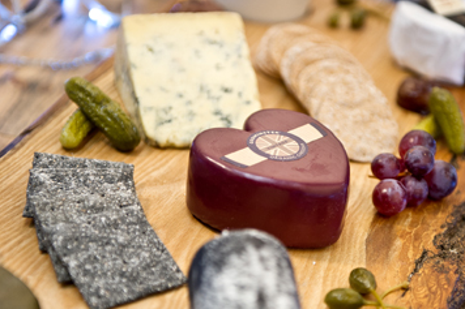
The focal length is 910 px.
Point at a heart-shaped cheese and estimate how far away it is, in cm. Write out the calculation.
Location: (272, 179)
Edges: (190, 166), (348, 191)
Span in pixels = √((348 - 190)² + (191 - 166)²) = 160 px
Real span ≈ 8.5 cm
Depth = focal length × real span / span in pixels = 910 × 8.5 / 160 = 48.3 cm
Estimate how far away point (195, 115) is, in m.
0.566
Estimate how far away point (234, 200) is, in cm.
48.0
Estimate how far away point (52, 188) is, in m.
0.471
